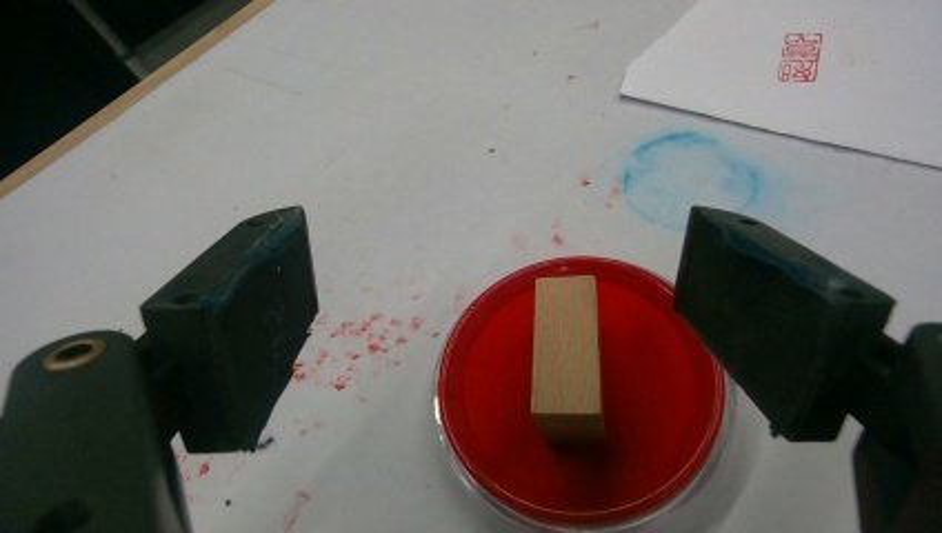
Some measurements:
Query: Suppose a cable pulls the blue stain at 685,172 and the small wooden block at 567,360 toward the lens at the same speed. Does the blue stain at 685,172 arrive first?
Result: no
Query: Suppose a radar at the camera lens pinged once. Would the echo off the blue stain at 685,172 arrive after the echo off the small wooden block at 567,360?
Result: yes
